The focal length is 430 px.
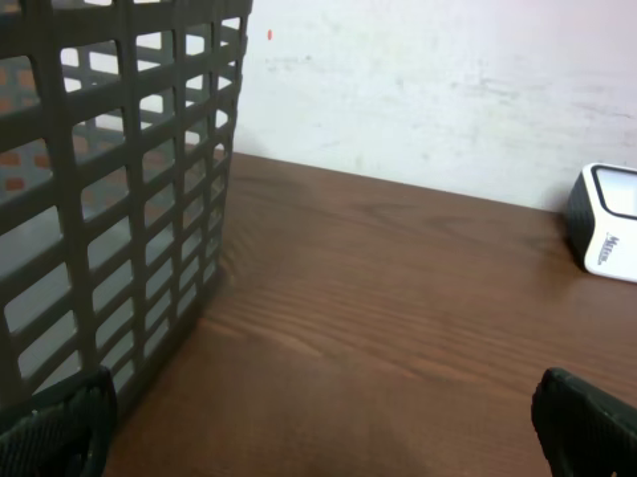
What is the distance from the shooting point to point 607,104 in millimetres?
510

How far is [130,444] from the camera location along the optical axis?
0.813ft

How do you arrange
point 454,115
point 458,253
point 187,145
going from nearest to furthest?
point 187,145 → point 458,253 → point 454,115

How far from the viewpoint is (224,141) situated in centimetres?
26.5

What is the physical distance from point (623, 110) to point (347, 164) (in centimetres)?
34.5

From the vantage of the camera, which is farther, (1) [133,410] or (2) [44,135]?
(1) [133,410]

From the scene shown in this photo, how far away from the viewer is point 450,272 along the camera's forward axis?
433 millimetres

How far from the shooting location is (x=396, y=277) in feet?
1.364

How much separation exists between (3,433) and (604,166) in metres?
0.583

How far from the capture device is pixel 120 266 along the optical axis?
19.0cm

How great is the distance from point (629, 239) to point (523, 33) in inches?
10.17

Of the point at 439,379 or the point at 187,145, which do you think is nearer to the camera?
the point at 187,145

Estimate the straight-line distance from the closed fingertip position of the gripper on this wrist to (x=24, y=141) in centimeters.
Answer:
10.2

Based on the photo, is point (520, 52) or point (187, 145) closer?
point (187, 145)

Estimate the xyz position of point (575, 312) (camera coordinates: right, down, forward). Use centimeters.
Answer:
(24.2, 6.9, 40.1)

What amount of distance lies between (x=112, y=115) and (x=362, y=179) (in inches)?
18.07

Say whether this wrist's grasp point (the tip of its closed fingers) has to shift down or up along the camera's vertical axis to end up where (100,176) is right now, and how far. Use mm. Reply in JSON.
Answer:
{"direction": "up", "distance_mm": 56}

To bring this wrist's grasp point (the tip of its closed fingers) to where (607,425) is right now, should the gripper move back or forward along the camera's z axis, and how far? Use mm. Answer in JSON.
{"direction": "back", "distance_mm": 23}

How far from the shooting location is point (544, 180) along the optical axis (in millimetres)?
568

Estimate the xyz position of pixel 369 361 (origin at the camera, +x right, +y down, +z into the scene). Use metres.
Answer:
(0.038, 0.092, 0.322)

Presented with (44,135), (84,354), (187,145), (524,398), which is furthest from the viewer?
(524,398)

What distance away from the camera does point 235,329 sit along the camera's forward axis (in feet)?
1.096

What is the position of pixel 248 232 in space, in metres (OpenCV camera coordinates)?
(-0.073, -0.006, 0.453)

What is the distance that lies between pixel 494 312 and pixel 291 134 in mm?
368

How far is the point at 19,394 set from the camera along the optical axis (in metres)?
0.145

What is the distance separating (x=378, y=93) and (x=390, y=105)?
0.022 meters

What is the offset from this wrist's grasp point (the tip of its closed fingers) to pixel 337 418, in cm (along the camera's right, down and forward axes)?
(1.3, 8.3, 18.3)
